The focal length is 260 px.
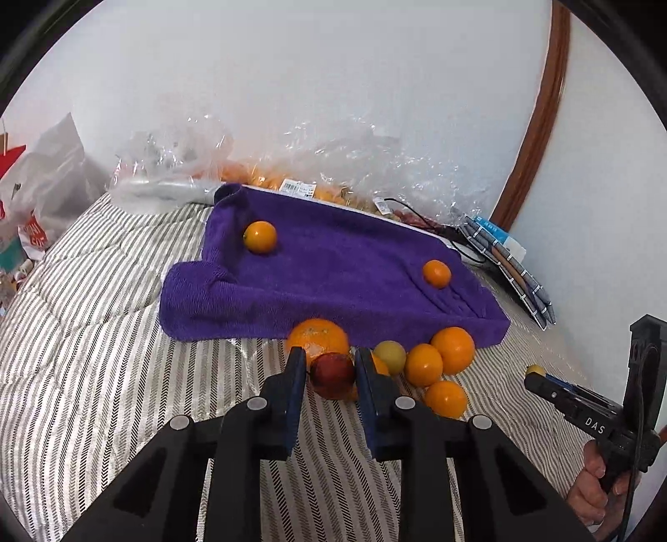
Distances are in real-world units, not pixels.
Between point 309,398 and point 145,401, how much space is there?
4.09 inches

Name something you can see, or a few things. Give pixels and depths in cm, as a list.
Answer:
- dark red fruit (332, 375): 10.5 cm

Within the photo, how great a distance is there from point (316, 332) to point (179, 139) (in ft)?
0.921

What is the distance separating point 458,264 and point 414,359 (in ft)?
0.771

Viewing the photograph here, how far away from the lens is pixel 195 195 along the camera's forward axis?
286mm

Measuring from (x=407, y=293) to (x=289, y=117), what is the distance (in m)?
0.380

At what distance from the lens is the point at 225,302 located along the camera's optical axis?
0.503 ft

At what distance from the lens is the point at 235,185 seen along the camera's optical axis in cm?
25.5

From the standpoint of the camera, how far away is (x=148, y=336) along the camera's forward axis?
144 millimetres

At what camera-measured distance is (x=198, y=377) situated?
13.8 cm

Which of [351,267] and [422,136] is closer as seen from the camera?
[351,267]

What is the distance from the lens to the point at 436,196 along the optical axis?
48.0 cm

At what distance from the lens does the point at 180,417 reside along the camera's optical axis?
0.066 meters

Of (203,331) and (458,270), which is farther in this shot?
(458,270)

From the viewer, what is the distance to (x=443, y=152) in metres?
0.514

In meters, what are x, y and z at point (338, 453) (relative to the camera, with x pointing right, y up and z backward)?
(0.005, -0.096, -0.128)

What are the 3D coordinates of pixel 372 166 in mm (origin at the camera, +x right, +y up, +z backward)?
(84, 242, -458)

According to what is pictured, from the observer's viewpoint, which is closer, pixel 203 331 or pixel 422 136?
pixel 203 331
